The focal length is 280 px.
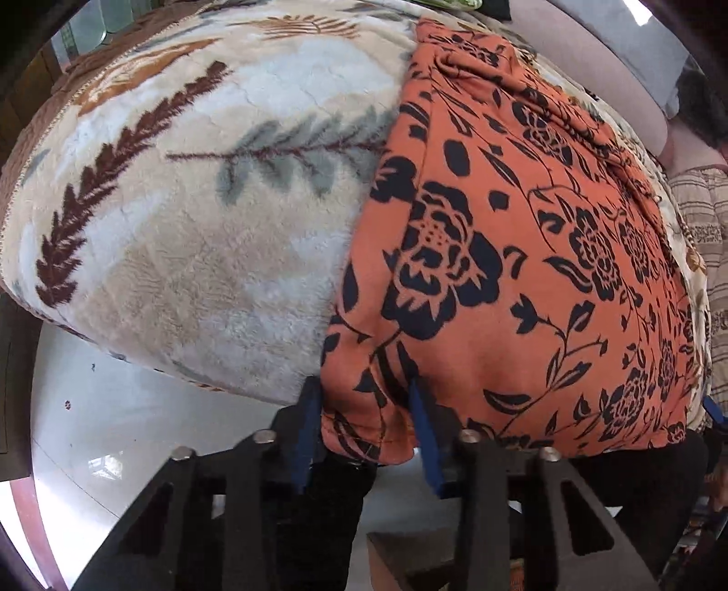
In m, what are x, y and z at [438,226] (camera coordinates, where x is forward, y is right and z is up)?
(0.131, 0.038, 0.042)

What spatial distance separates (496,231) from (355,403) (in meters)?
0.118

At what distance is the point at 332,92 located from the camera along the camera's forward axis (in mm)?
147

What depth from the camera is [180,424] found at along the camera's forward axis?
19.25 inches

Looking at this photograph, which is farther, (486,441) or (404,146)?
(404,146)

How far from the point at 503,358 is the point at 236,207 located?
0.158 m

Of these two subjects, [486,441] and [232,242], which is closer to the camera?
[486,441]

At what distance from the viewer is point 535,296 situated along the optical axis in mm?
139

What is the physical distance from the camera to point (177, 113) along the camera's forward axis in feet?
0.402

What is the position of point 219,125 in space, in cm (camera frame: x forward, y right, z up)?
(12.6, -8.8, 11.4)

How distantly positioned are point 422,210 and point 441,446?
10.6cm

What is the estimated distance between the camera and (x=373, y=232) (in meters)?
0.122

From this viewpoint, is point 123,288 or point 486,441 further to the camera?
point 123,288

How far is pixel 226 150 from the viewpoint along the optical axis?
0.124 m

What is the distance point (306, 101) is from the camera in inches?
5.57

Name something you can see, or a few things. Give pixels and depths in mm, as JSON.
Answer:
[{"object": "orange floral garment", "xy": [523, 255], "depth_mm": 141}]

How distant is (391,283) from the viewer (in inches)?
4.90

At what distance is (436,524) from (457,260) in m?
0.645
